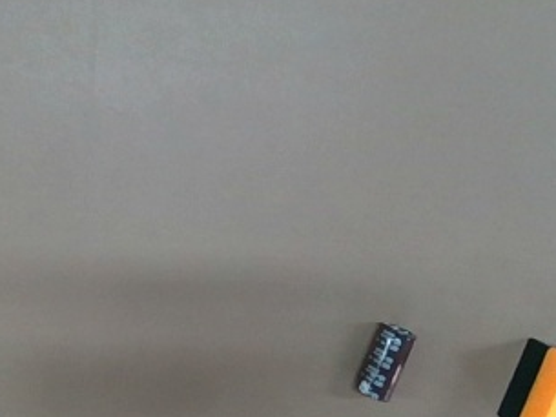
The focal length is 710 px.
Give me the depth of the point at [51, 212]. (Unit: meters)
0.563
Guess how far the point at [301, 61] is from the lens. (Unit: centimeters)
58.7
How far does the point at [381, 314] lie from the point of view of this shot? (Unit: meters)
0.622
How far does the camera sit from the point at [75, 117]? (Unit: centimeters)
55.9
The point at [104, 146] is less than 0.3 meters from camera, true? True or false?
false
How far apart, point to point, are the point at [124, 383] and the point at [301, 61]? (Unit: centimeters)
30.7
